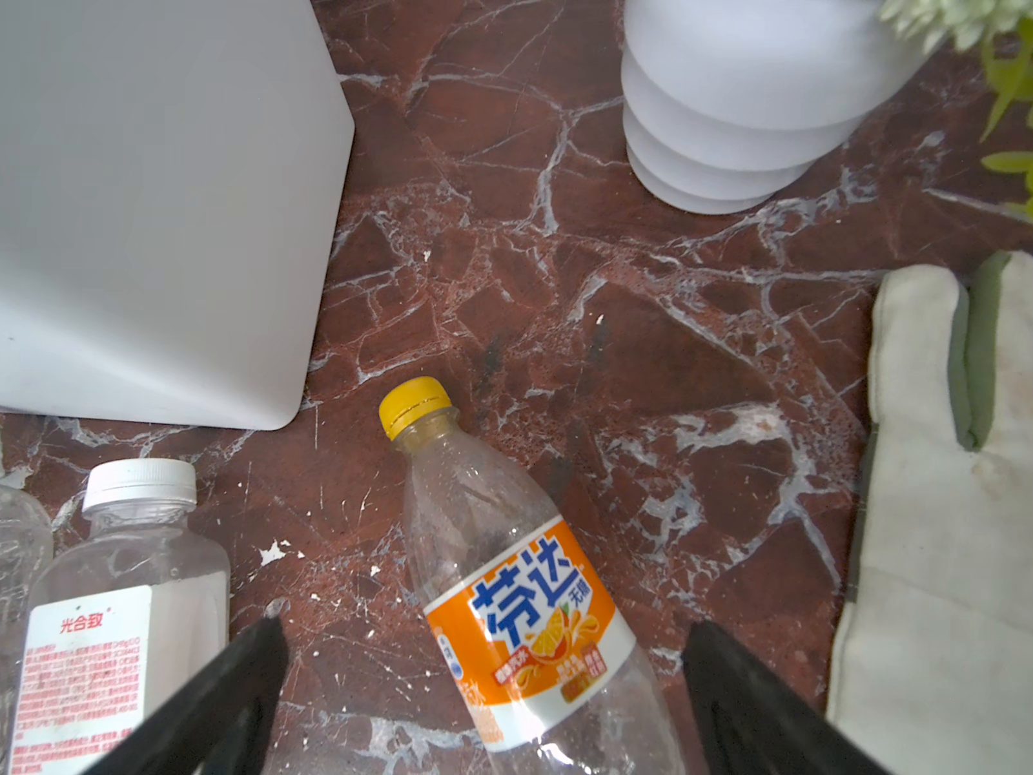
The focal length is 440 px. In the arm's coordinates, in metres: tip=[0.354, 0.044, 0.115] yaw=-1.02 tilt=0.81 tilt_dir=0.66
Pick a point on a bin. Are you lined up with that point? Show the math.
Bin: at (76, 201)
Going straight down, the gripper lands at: (491, 614)
Gap right in the image ≈ -0.097 m
Gap up in the image ≈ 0.097 m
Image right, in the arm's axes = (cos(yaw), sin(yaw)) = (cos(-1.02), sin(-1.02)) = (0.523, -0.852)
Image up, in the arm's axes = (-sin(yaw), cos(yaw)) = (0.852, 0.523)
Move = gap right × image right + gap up × image up = -0.097 × (0.523, -0.852) + 0.097 × (0.852, 0.523) = (0.032, 0.133) m
New position = tip + move = (0.354, 0.044) + (0.032, 0.133) = (0.386, 0.177) m
Length of the move = √(0.032² + 0.133²) = 0.137 m
Lined up (within 0.02 m)? 0.137 ≥ 0.02, so no
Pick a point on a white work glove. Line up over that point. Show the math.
White work glove: at (982, 537)
Going straight down, the gripper lands at: (491, 614)
Gap right in the image ≈ 0.190 m
Gap up in the image ≈ 0.021 m
Image right, in the arm's axes = (cos(yaw), sin(yaw)) = (cos(-1.02), sin(-1.02)) = (0.523, -0.852)
Image up, in the arm's axes = (-sin(yaw), cos(yaw)) = (0.852, 0.523)
Move = gap right × image right + gap up × image up = 0.190 × (0.523, -0.852) + 0.021 × (0.852, 0.523) = (0.117, -0.151) m
New position = tip + move = (0.354, 0.044) + (0.117, -0.151) = (0.471, -0.107) m
Length of the move = √(0.117² + (-0.151)²) = 0.191 m
Lined up to begin with (within 0.02 m)? 0.191 ≥ 0.02, so no
